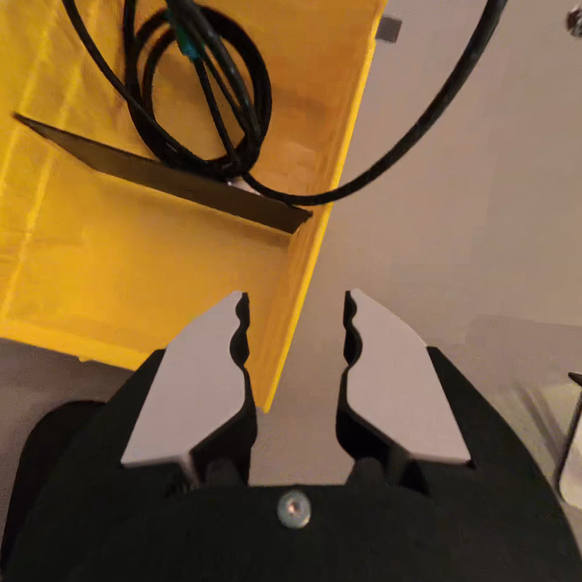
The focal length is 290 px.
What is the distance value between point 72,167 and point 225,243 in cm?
12.9

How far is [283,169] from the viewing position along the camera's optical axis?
0.286 metres

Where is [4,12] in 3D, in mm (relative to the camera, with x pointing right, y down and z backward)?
(-161, -156, -177)

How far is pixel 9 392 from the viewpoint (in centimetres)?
26.2

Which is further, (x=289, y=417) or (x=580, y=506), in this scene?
(x=580, y=506)

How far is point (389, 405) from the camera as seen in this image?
7.1cm

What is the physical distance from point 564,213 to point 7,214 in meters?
0.527

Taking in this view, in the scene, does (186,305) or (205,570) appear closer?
(205,570)

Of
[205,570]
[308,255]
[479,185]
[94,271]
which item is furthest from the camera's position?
[479,185]

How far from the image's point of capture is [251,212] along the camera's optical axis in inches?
9.90

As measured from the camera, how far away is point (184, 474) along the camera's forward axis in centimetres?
6.1

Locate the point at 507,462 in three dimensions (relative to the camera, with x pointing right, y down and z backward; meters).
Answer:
(0.046, 0.037, -0.057)

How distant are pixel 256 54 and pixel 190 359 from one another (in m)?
0.246

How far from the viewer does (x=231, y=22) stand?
22.8 centimetres

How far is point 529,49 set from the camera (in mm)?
331

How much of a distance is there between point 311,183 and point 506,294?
0.841 feet

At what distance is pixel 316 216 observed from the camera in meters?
0.197

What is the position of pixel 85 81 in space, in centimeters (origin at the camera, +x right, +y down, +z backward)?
(-15.6, -15.9, -23.5)

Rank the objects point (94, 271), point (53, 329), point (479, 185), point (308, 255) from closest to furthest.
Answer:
point (308, 255)
point (53, 329)
point (94, 271)
point (479, 185)

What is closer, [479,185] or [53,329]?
[53,329]

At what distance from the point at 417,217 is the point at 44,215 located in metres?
0.324

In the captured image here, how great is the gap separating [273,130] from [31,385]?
327 mm

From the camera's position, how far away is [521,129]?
33.1 centimetres
